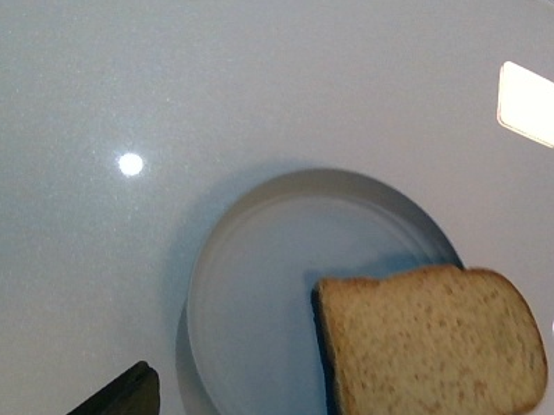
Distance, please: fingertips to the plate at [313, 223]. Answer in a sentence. The plate at [313, 223] is 28.4 cm away.
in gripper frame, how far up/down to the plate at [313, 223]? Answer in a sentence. In the gripper's frame, the vertical correction needed to align with the plate at [313, 223] is 9.3 cm down.
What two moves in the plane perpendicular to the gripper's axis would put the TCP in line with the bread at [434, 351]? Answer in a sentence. The gripper should go 5.5 cm right and 14.9 cm down.
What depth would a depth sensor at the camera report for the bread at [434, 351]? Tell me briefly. Estimated at 34.8 cm.
